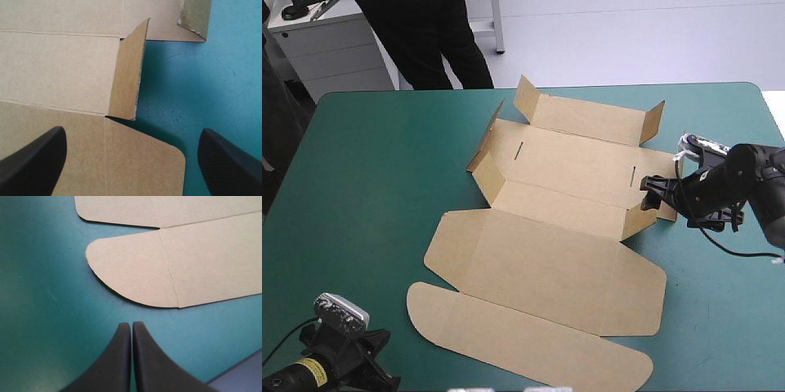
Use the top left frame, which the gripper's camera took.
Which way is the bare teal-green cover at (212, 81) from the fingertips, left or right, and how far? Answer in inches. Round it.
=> 4 inches right
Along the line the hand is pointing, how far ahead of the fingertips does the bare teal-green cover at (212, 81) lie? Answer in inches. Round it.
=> 5 inches
